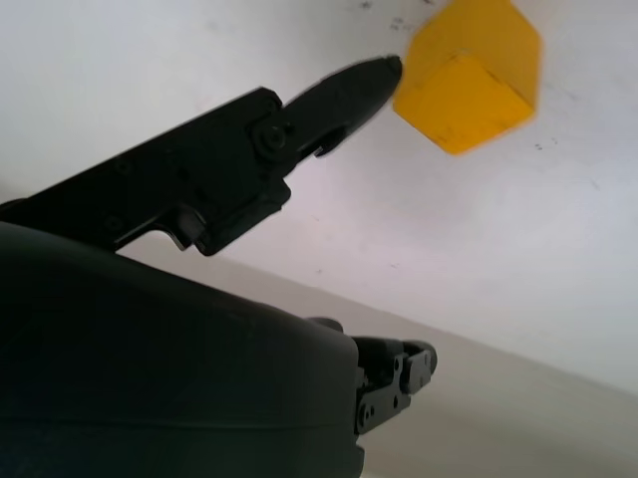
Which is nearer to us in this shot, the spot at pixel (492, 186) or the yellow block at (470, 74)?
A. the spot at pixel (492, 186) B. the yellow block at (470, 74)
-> B.
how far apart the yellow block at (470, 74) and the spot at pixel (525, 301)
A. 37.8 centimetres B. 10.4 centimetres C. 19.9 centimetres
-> A.
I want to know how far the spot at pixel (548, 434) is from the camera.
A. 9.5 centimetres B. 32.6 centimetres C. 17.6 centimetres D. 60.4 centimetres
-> D.
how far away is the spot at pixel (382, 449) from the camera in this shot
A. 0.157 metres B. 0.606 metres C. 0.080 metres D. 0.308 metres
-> B.
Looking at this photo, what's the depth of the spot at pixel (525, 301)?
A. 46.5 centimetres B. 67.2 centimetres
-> A.
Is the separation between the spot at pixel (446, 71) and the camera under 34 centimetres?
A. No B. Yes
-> B.
